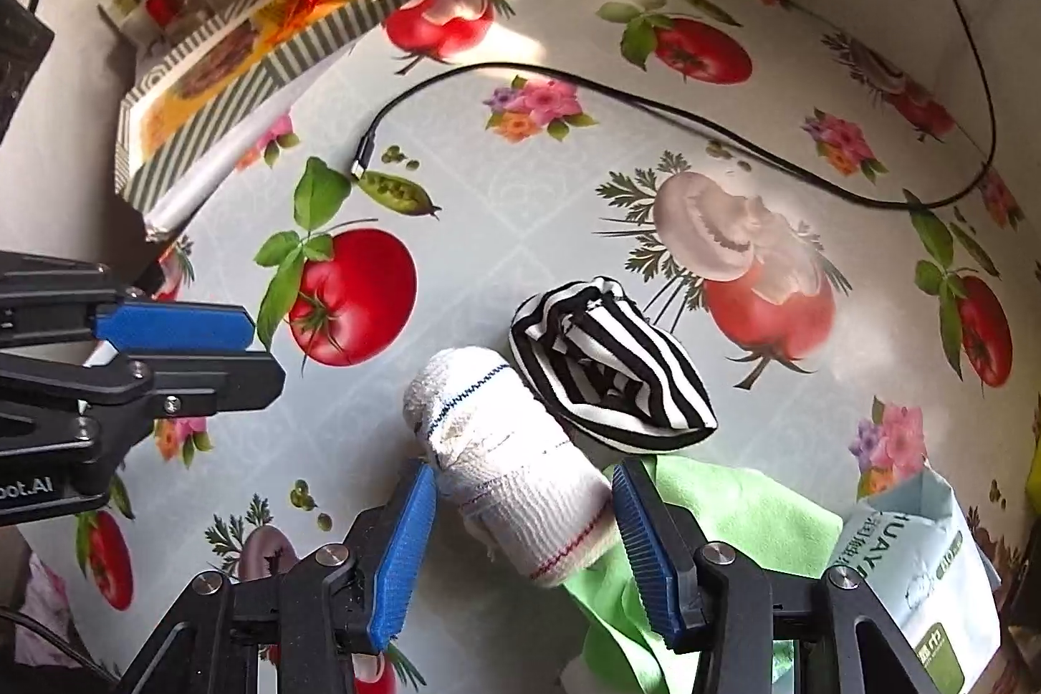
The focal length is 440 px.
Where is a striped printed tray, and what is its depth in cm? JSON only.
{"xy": [235, 61], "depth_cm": 28.1}
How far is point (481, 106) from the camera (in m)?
0.211
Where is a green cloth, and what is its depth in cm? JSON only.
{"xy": [728, 526], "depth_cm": 11.8}
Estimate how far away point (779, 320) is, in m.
0.163
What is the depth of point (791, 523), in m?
0.115
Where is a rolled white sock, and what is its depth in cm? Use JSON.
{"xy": [493, 427], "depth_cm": 12.1}
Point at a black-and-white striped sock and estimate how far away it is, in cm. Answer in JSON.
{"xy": [614, 369], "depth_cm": 14.1}
